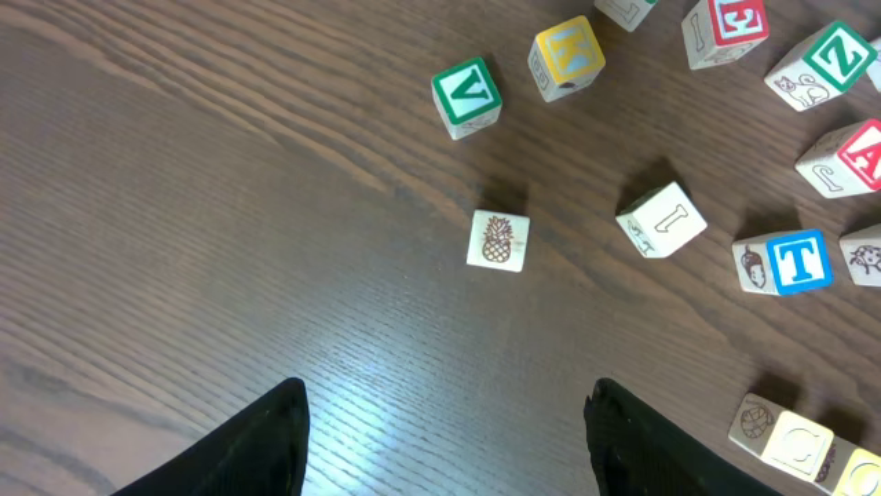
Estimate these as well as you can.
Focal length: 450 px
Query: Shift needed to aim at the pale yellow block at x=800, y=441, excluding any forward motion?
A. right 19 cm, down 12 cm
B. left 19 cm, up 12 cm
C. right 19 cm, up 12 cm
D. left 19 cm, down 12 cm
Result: A. right 19 cm, down 12 cm
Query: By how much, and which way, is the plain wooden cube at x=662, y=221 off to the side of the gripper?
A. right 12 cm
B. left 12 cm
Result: A. right 12 cm
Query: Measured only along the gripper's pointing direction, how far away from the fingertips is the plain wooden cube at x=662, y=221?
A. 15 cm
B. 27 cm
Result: A. 15 cm
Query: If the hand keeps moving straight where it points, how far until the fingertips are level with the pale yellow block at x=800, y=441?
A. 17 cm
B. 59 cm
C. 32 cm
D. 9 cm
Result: D. 9 cm
